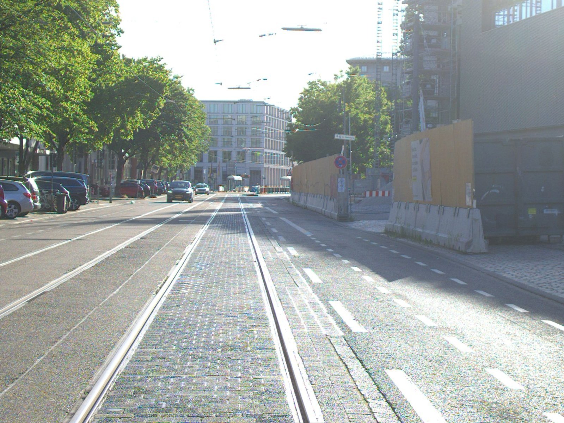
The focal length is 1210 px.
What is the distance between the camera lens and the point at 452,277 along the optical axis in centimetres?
2006

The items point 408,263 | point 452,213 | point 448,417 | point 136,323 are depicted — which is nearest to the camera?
point 448,417

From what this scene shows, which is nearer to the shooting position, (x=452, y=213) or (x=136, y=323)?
(x=136, y=323)

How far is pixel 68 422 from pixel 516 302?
32.6ft

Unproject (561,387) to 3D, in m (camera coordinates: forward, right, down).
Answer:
(9.44, 2.18, 1.37)

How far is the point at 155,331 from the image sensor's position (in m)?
12.0

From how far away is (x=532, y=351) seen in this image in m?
11.5

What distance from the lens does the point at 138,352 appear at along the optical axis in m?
10.8

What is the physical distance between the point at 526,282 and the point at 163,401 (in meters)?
12.4

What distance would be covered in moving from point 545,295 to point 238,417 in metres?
11.0

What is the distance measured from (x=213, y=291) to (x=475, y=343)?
17.7 feet

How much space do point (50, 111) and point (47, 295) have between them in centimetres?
4064

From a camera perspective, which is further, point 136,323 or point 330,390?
point 136,323

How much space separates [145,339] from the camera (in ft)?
38.6

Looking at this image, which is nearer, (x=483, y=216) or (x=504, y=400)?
(x=504, y=400)

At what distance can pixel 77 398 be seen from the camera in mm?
8357

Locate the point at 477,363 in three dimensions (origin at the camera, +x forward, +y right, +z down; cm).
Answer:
(1053, 170, 132)

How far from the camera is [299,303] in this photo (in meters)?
15.0

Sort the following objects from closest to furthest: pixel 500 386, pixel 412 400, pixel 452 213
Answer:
pixel 412 400
pixel 500 386
pixel 452 213

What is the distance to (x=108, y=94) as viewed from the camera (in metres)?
63.9

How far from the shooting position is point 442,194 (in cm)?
3252

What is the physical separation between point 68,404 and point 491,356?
444cm

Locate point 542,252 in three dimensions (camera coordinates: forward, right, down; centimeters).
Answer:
(2691, 579, 91)
